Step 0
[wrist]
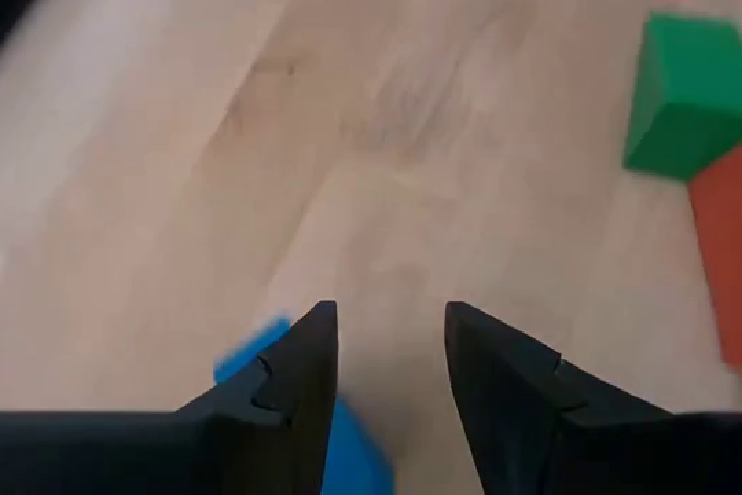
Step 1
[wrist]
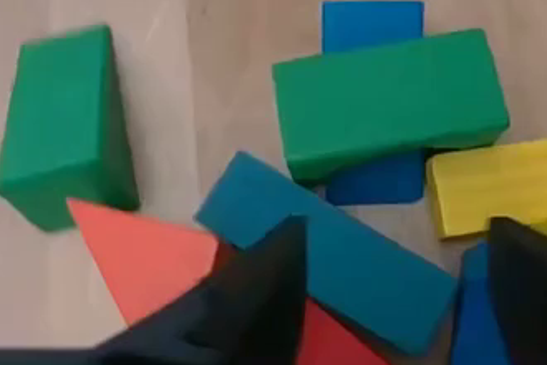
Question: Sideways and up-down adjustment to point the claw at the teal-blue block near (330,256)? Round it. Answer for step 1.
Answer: 2 cm to the left; 2 cm down.

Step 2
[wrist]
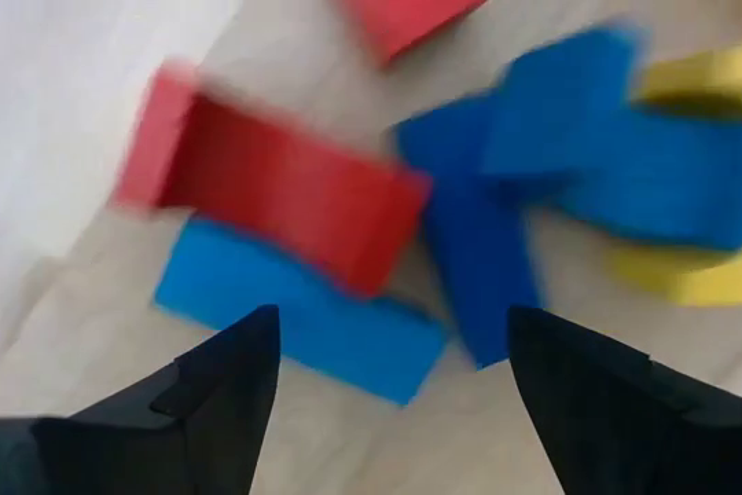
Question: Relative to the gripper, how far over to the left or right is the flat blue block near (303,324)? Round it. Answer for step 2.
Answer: 2 cm to the left.

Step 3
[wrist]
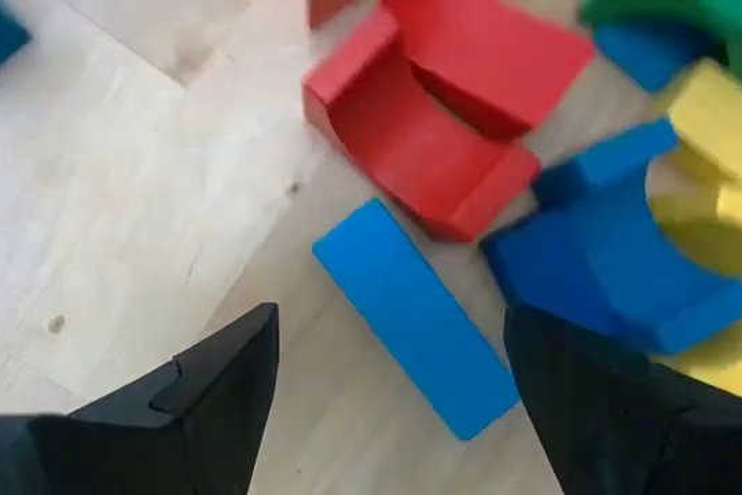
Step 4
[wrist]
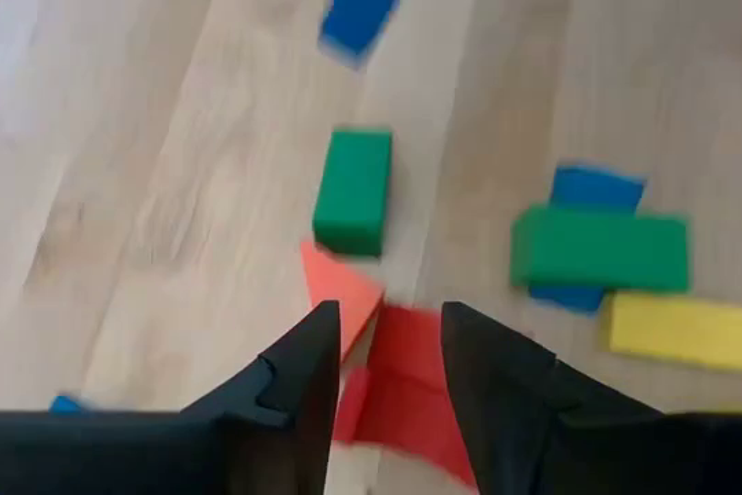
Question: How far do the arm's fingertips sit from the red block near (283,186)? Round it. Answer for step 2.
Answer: ~4 cm.

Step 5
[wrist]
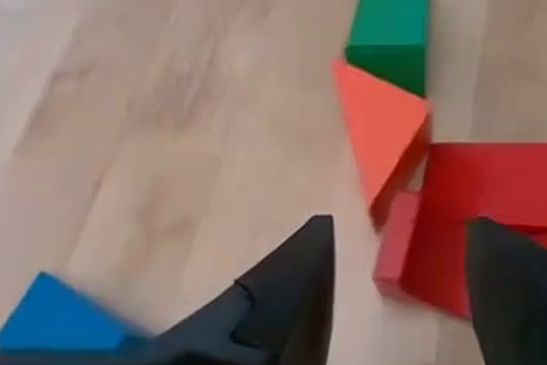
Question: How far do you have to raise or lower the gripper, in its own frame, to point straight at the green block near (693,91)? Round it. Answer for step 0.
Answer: 6 cm up.

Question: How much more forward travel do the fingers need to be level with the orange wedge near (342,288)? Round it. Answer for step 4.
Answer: ~6 cm.

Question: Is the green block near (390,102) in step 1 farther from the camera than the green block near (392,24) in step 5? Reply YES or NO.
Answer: NO.

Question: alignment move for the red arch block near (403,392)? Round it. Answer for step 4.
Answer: 1 cm to the right; 6 cm down.

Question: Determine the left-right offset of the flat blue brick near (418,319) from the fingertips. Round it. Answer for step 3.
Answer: 1 cm to the right.

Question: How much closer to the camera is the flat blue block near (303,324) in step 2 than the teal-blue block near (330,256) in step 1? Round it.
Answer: 3 cm.

